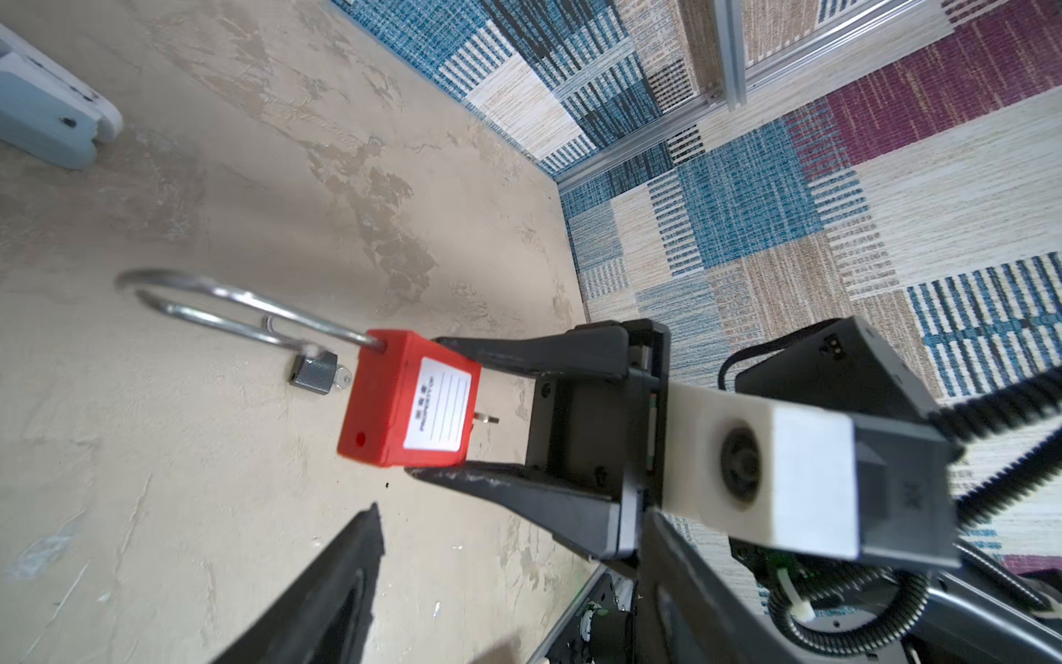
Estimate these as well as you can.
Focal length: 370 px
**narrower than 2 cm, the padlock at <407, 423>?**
No

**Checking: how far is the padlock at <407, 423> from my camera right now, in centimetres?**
Roughly 11.4 cm from the viewpoint.

